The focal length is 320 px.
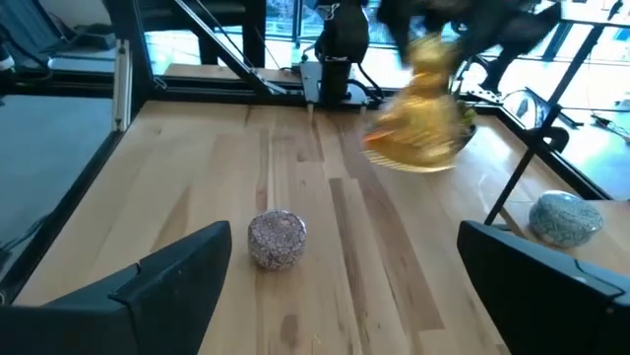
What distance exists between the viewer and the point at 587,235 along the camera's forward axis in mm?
329

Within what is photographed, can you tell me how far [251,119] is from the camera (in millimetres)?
580

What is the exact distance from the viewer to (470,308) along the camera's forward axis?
33.5 cm

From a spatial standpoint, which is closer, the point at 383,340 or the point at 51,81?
the point at 383,340

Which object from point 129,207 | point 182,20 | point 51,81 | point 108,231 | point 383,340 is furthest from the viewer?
point 51,81

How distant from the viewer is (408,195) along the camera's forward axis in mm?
465

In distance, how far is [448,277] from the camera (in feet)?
1.19

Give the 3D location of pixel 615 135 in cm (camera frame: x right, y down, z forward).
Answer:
(239.5, -34.8, 257.1)

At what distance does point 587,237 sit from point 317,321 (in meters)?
0.29

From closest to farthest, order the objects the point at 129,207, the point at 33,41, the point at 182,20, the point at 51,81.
the point at 129,207 < the point at 182,20 < the point at 51,81 < the point at 33,41

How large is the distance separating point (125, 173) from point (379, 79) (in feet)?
1.83

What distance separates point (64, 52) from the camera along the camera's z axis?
277.2 centimetres

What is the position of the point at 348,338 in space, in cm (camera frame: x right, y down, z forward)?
(2.6, 15.1, 29.9)

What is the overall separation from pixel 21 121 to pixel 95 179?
218 mm

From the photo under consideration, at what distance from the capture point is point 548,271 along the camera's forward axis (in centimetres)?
7.0

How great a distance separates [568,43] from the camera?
3.52 metres

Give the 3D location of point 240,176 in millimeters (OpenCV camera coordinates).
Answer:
(-117, -3, 460)

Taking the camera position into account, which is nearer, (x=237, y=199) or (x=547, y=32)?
(x=547, y=32)

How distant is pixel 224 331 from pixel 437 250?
0.26 m

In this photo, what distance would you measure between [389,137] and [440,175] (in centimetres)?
30.6

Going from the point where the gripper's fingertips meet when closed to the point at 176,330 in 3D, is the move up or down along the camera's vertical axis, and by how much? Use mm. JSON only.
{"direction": "down", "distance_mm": 17}

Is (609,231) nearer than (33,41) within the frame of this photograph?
Yes

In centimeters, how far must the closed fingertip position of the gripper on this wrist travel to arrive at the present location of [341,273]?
25.9

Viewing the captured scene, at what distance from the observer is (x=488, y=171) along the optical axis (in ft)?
1.76

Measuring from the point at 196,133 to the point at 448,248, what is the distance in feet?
1.38

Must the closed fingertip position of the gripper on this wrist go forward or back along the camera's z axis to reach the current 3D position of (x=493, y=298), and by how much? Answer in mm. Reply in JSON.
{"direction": "back", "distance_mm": 20}

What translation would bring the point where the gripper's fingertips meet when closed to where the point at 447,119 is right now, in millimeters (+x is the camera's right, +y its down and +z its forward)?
(82, -62, 125)
